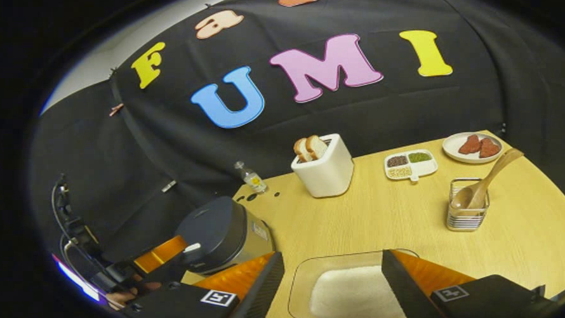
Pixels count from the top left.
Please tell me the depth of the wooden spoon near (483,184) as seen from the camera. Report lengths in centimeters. Seen from the camera, the wooden spoon near (483,184) lies at a depth of 17.9 cm.
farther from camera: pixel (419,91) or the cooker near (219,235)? Checking pixel (419,91) against the cooker near (219,235), the farther from the camera turns out to be pixel (419,91).
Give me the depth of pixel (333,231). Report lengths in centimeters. In camera coordinates, pixel (333,231) has a depth of 43.8 cm.
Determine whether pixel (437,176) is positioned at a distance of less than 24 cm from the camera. nope
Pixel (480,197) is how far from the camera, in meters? From where the picture was taken, pixel (480,197) is about 0.181 m away.
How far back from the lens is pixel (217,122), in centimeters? In camera coordinates, pixel (217,122) has a depth of 83.1 cm.
